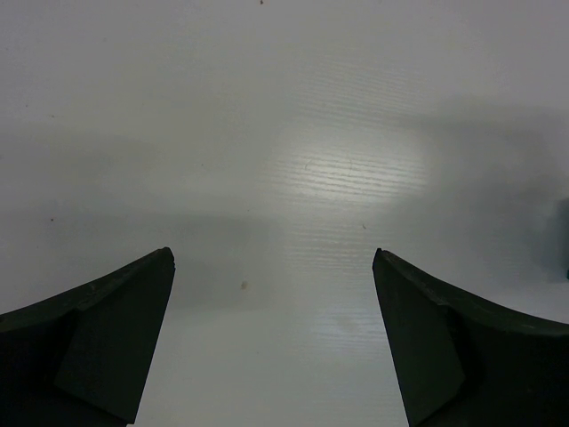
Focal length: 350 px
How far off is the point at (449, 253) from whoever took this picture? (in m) 0.296 metres
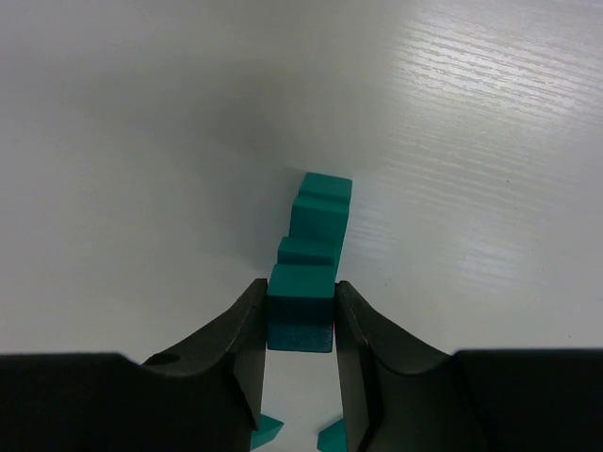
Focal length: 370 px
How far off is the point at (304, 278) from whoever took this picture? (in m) 0.144 metres
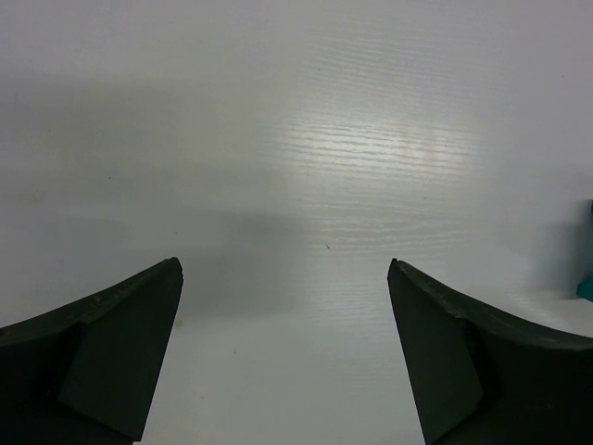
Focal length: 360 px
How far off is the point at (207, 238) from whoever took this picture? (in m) 0.221 metres
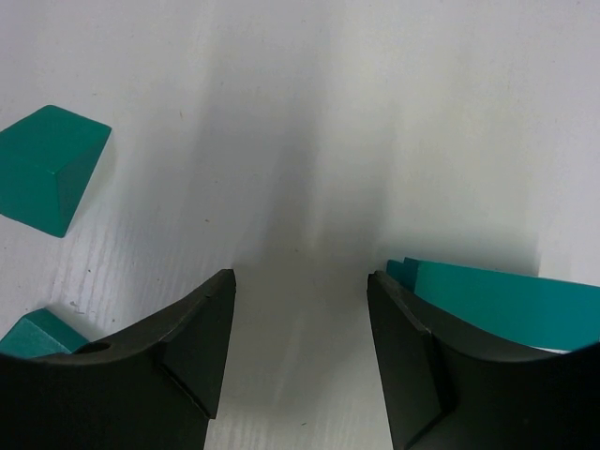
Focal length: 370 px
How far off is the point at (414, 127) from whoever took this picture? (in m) 0.163 metres
